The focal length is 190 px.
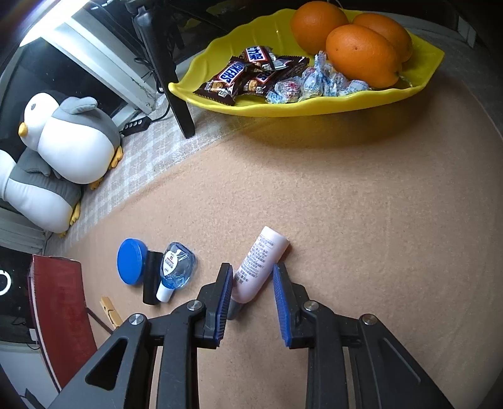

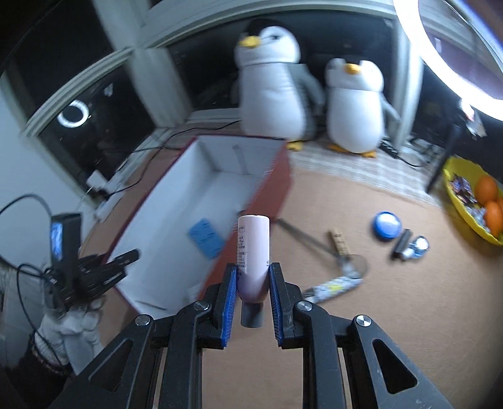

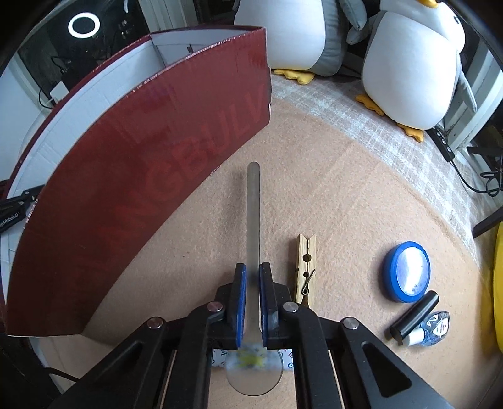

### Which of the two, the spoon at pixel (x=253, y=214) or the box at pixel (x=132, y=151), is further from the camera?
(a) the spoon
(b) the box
a

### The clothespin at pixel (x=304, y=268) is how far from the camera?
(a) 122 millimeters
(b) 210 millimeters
a

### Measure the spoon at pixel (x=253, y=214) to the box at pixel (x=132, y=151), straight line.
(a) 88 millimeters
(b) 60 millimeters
a

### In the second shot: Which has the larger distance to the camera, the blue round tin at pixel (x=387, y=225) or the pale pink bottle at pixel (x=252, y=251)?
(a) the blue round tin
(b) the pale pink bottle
a

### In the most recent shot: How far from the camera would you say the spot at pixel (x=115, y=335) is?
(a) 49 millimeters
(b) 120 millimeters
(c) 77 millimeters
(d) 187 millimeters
b

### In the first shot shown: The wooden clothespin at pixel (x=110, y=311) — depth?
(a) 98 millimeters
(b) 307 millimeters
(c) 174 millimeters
c

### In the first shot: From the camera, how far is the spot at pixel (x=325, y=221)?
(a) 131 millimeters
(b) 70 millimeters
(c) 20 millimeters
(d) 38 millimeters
a

